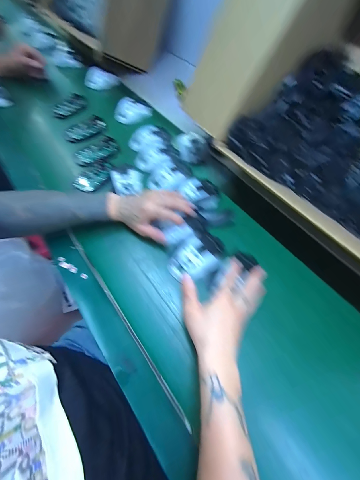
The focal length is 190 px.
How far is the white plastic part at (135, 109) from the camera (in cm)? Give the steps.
Opposite edges: (114, 111), (152, 111)
True span: about 11.5 cm
Apparent span = 152 - 114 = 38 px
Distance from the camera = focal length * true span / apparent span = 190 * 11.5 / 38 = 57.5 cm
